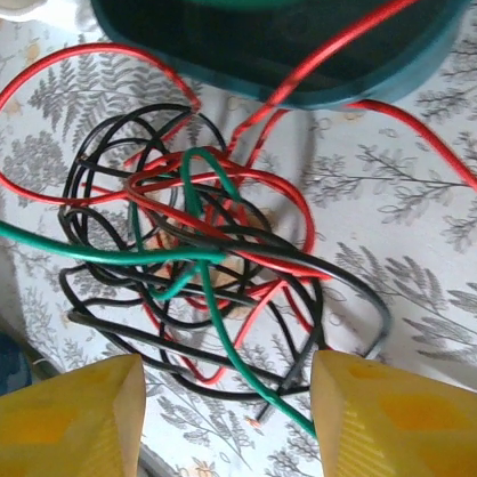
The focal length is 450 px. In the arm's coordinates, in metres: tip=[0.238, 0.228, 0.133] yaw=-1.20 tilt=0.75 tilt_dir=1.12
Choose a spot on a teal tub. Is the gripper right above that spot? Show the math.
Teal tub: pixel (368, 43)
Spot straight below the gripper: (368, 304)
Offset right in the image ≈ 0.005 m
Offset up in the image ≈ 0.114 m
Image right, in the arm's axes = (cos(yaw), sin(yaw)) = (cos(-1.20), sin(-1.20)) = (0.362, -0.932)
Image up, in the arm's axes = (-sin(yaw), cos(yaw)) = (0.932, 0.362)
Move = offset right × image right + offset up × image up = 0.005 × (0.362, -0.932) + 0.114 × (0.932, 0.362) = (0.108, 0.037) m
Target = tip + move = (0.238, 0.228) + (0.108, 0.037) = (0.346, 0.265) m
Length of the move = √(0.108² + 0.037²) = 0.114 m
Lined up (within 0.02 m)? 0.114 ≥ 0.02, so no
